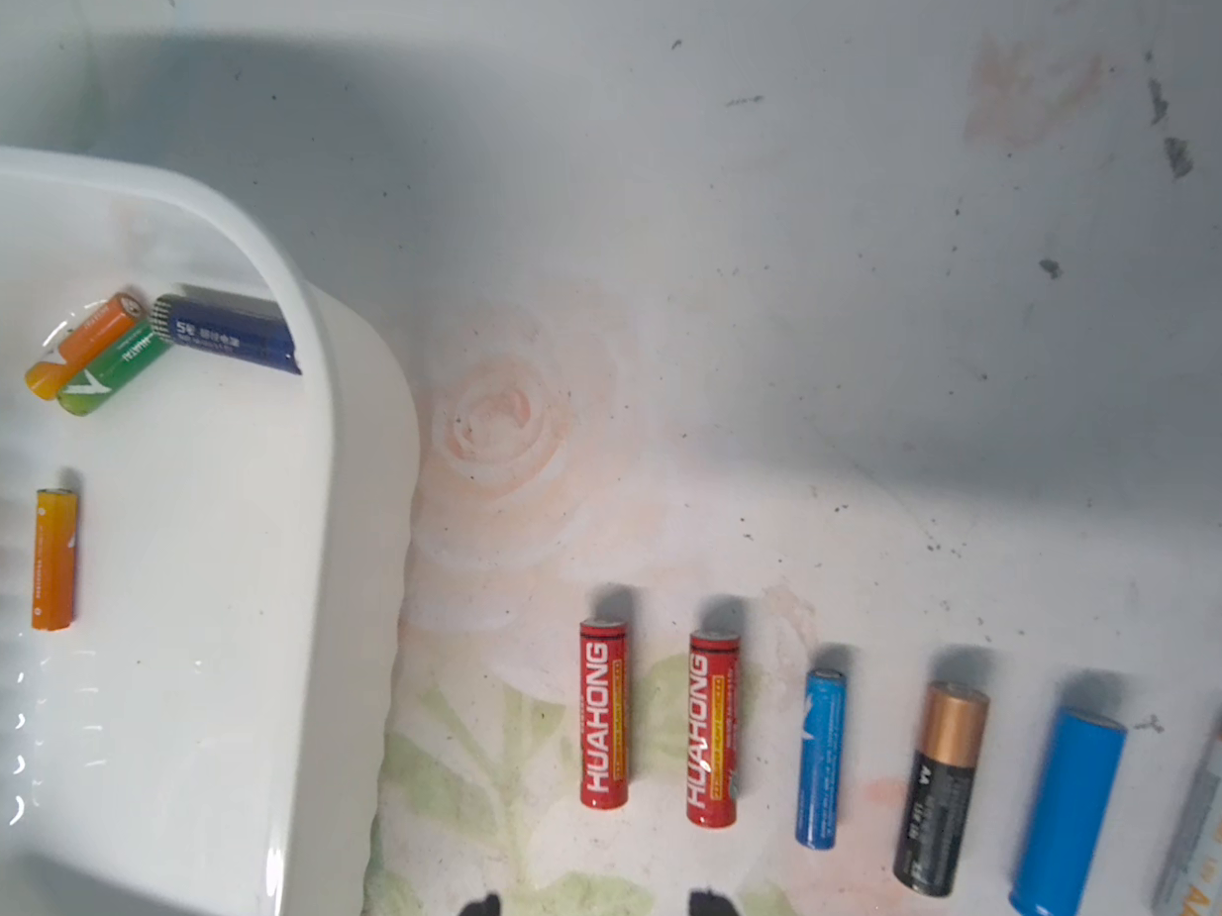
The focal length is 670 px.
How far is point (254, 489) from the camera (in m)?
0.208
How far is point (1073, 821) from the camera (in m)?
0.159
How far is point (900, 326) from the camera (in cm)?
16.8
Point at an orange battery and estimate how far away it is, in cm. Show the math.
Location: (124, 311)
Edges: (33, 390), (135, 299)
Size in pixels = sqrt((135 - 33)^2 + (390 - 299)^2) = 137 px
True size ≈ 4.4 cm
Depth = focal length * true size / size in pixels = 670 * 4.4 / 137 = 21.5 cm
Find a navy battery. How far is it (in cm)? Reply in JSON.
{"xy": [229, 332], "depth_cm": 19.2}
